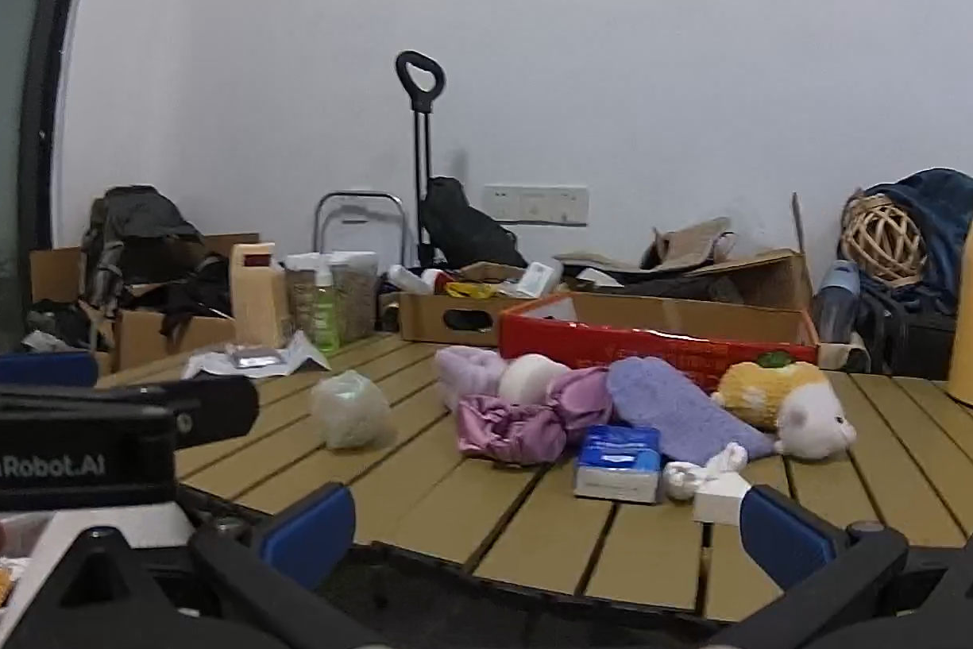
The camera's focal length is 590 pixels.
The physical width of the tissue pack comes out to 6 cm.
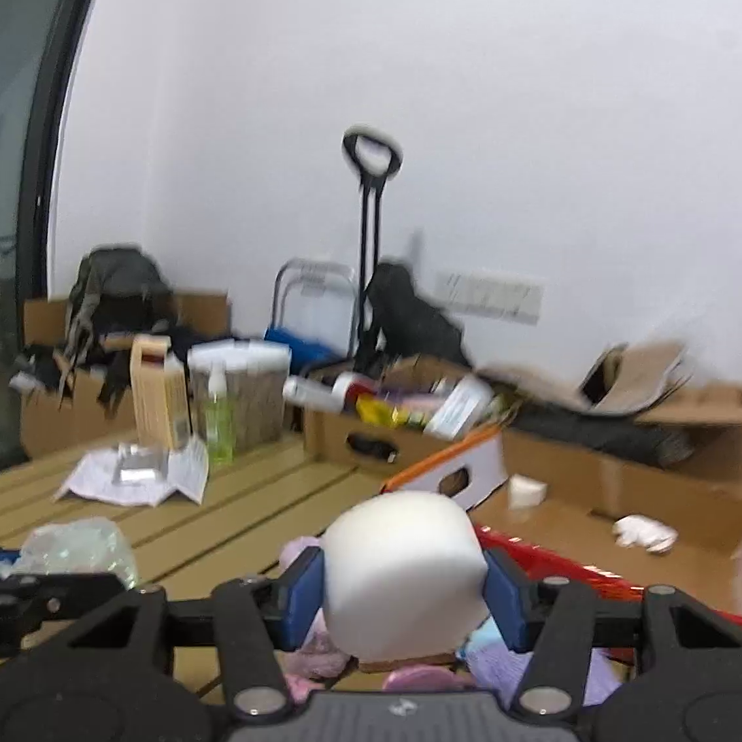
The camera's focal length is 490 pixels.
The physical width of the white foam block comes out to 4 cm.
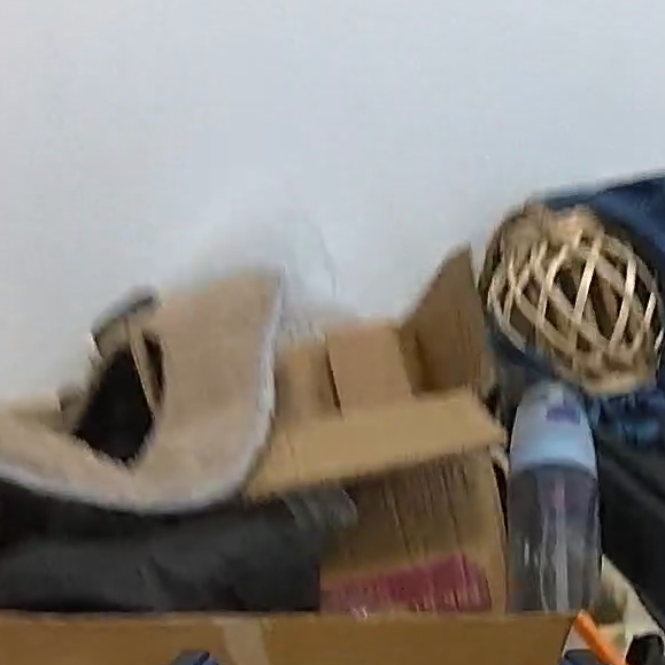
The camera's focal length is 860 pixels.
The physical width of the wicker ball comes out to 23 cm.
